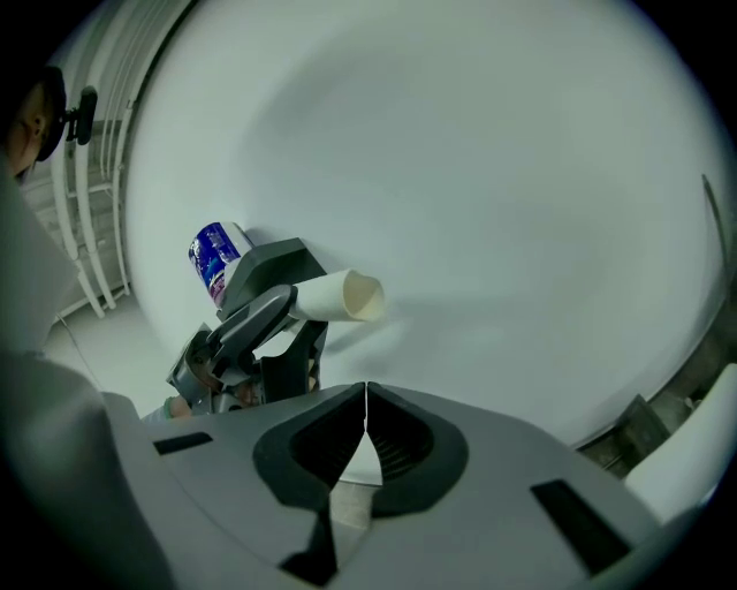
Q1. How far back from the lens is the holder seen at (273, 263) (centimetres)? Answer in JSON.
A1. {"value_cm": 20.4}

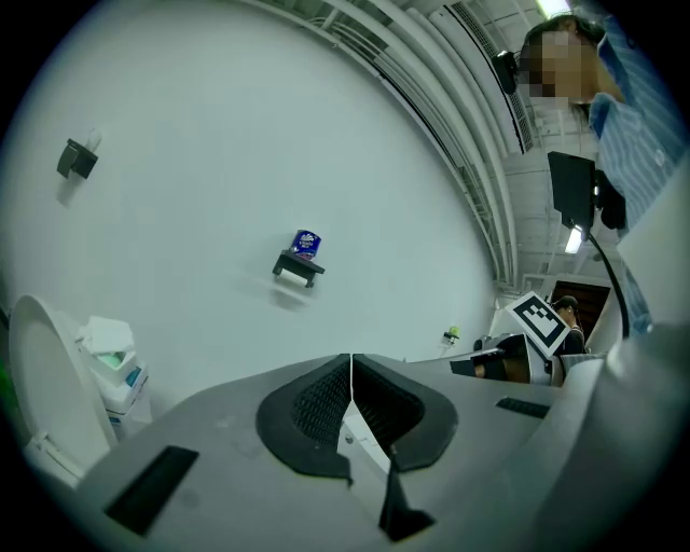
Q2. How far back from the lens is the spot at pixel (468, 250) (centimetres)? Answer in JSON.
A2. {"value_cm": 172.0}

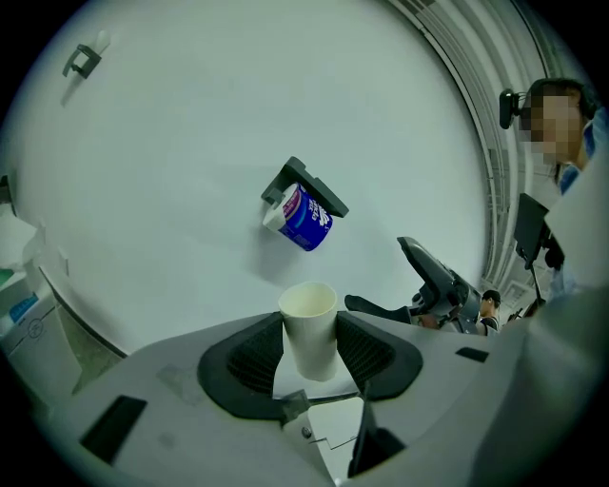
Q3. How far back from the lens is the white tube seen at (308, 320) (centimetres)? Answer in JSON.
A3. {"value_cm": 8.0}

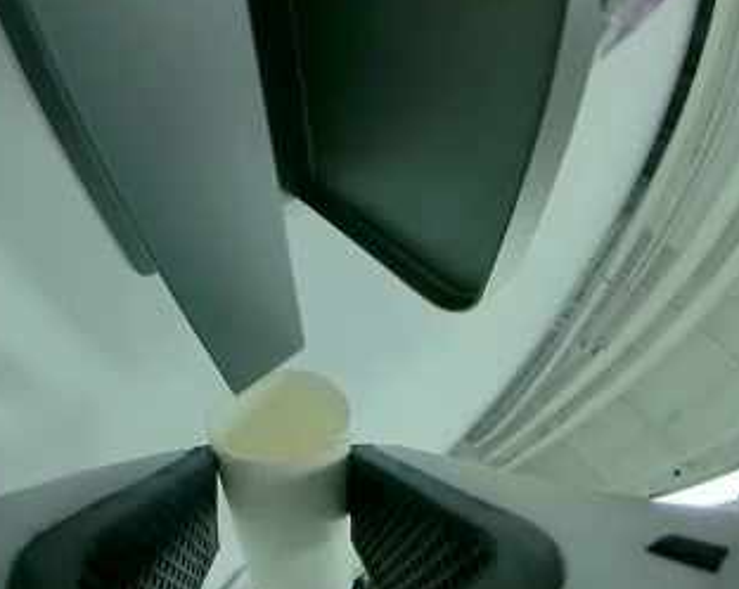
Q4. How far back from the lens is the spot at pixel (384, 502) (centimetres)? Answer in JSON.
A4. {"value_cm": 9.7}

